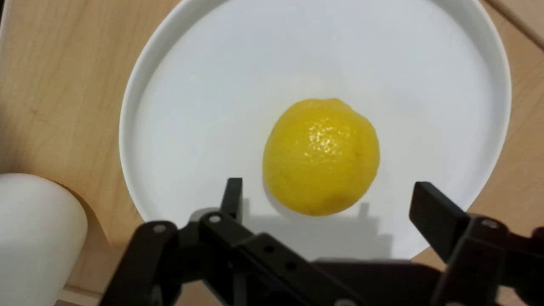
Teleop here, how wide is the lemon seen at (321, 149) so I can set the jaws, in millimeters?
Maybe 66 millimeters.
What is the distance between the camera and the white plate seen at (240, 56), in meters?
That's 0.19 meters.
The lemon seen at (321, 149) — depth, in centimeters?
It's 17 centimeters away.
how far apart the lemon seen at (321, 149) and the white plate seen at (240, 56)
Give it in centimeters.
About 7 centimeters apart.
